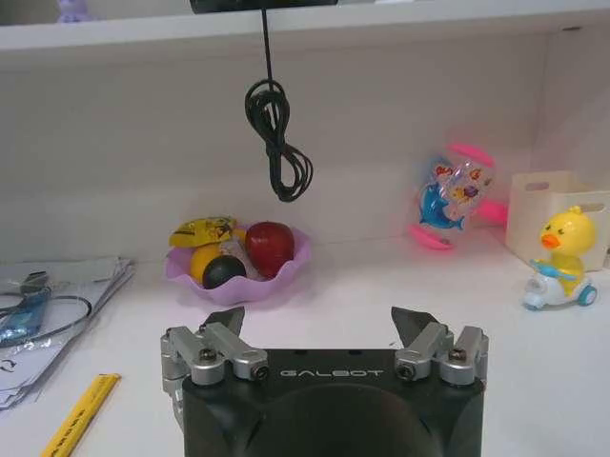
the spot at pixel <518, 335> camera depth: 41.6 cm
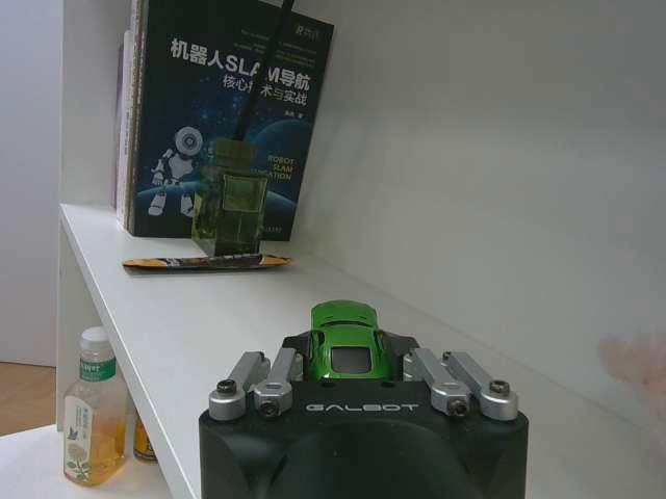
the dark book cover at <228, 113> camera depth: 43.8 cm
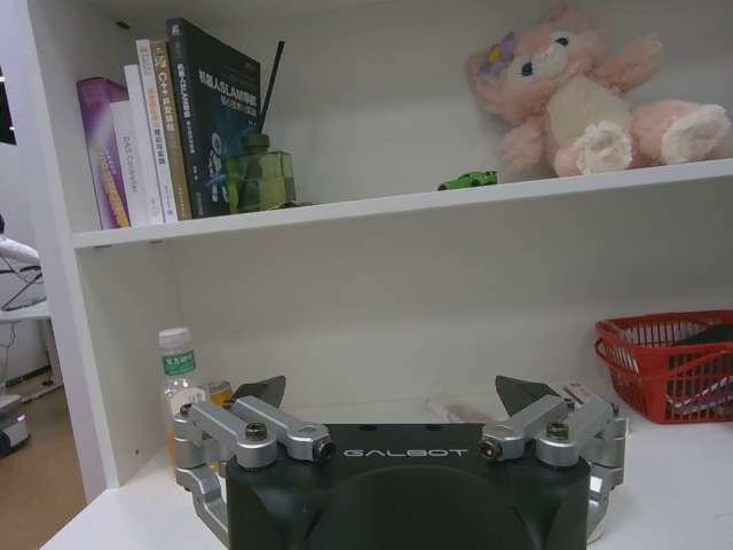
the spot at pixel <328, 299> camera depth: 79.6 cm
